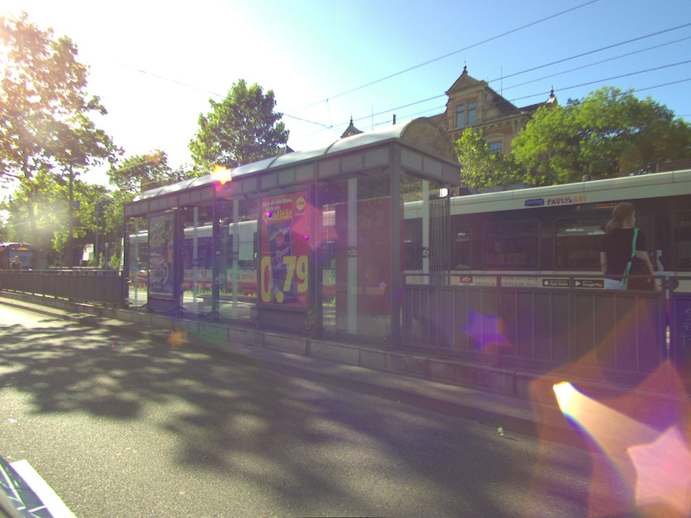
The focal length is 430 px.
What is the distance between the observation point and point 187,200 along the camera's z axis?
8.76m

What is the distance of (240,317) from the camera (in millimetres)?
9008

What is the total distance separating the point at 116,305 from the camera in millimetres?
10986

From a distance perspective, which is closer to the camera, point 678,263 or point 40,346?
point 40,346

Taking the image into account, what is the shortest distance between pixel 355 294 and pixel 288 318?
1360 millimetres

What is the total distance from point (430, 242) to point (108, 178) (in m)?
56.8

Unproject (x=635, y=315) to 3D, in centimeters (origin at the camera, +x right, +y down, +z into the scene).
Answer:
(248, 47, 369)

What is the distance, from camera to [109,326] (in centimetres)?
982

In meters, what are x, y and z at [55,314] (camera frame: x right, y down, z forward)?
(-8.46, 1.59, 12.56)

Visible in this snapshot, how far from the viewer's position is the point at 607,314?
383cm

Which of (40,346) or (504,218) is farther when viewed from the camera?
(504,218)

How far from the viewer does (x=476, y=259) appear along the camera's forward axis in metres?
11.7

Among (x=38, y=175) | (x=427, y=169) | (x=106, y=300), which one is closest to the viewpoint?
(x=427, y=169)

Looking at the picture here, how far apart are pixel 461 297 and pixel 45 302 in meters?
15.2

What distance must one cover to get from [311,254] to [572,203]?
722 centimetres

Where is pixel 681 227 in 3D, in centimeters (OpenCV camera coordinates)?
(835, -75, 1072)

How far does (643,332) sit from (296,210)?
14.9ft

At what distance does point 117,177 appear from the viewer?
53.2 metres

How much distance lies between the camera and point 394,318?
558cm

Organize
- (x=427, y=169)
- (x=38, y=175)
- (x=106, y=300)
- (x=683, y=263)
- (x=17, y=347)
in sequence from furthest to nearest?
(x=38, y=175) → (x=106, y=300) → (x=683, y=263) → (x=17, y=347) → (x=427, y=169)

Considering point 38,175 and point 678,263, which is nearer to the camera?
point 678,263

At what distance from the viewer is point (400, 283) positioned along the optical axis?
5362 mm

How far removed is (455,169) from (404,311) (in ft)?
8.46
